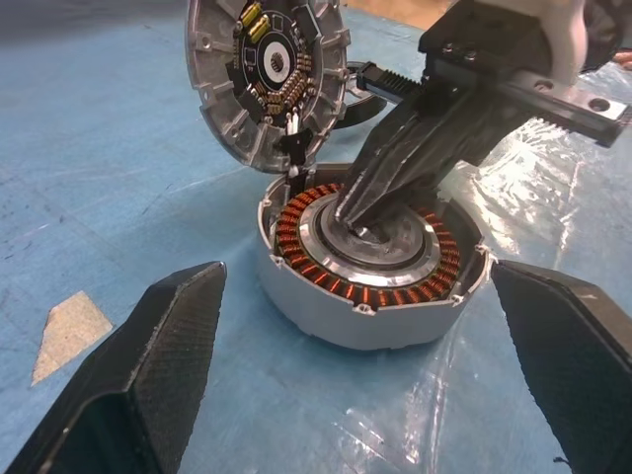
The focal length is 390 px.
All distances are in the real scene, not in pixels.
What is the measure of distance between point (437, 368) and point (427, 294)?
0.113 feet

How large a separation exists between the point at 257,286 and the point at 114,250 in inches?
2.53

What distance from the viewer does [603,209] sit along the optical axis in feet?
0.83

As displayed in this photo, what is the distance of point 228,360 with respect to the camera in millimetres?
140

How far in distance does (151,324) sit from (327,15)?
0.490 feet

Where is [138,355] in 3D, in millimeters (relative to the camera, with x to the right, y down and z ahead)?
(-28, 19, 61)

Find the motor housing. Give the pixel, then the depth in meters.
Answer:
(374, 261), 0.142 meters

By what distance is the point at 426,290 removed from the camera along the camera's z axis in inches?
5.41

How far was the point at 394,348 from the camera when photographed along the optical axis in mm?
151

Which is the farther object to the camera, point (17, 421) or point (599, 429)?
point (17, 421)

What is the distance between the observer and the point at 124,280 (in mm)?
156

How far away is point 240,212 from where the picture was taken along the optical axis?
19.7 centimetres

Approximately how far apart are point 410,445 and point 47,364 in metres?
0.12

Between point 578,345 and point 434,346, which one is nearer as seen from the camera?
point 578,345

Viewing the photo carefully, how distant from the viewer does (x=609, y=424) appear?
0.06 metres

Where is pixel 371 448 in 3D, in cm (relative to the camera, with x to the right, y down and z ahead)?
(1.8, 6.7, 12.3)

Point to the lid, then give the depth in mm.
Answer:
(267, 73), 154 mm

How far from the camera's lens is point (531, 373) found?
8.2 centimetres

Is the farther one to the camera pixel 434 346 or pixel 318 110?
pixel 318 110
